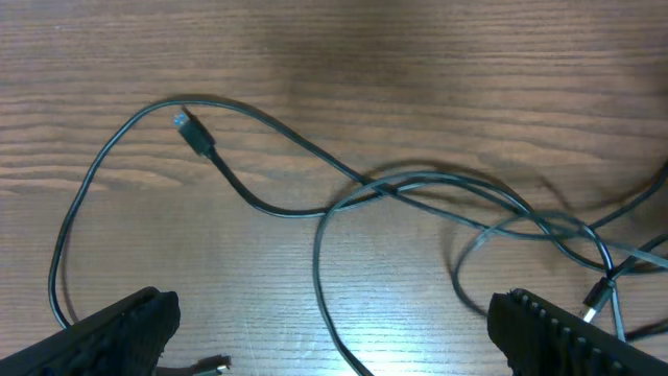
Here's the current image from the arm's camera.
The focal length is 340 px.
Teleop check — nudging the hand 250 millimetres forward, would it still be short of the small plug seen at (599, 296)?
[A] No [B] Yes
A

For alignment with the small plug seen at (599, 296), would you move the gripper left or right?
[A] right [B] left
A

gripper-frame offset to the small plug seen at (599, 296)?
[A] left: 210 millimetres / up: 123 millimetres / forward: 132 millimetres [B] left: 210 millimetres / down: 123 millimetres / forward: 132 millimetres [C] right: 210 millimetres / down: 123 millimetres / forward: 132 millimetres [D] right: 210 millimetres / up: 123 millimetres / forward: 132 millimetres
C

